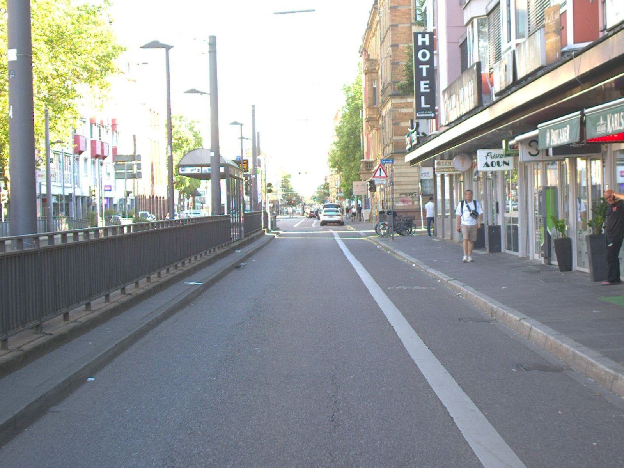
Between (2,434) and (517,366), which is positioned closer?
(2,434)

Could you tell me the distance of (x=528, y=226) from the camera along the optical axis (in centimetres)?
3626

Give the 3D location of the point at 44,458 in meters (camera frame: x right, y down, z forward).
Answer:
(-1.61, 1.34, 8.05)

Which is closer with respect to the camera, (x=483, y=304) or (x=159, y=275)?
(x=483, y=304)

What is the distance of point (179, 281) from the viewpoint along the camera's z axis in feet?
74.8

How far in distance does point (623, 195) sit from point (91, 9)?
199ft

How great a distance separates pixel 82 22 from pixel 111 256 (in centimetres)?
6014

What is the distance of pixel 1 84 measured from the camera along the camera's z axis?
71.5 metres

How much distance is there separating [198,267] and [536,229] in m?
10.3

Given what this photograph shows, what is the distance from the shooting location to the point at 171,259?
2280 cm

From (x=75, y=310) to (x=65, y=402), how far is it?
4307mm

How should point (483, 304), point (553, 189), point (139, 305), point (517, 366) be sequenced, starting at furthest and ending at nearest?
point (553, 189)
point (483, 304)
point (139, 305)
point (517, 366)

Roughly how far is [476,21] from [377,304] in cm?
2482

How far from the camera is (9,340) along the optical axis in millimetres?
11574

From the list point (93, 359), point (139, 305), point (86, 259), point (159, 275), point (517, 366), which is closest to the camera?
point (93, 359)

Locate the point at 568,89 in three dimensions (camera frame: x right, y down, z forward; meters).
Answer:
(4.32, -2.42, 22.49)

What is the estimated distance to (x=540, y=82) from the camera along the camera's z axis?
24.2 m

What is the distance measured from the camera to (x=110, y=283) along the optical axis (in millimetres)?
16440

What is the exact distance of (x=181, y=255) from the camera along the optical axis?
2441 centimetres

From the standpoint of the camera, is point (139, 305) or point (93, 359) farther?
point (139, 305)

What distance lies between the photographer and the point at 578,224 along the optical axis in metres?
27.3

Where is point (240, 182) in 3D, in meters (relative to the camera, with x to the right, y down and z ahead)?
(-2.25, -1.61, 42.42)

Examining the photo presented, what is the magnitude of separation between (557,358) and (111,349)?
4.43 metres
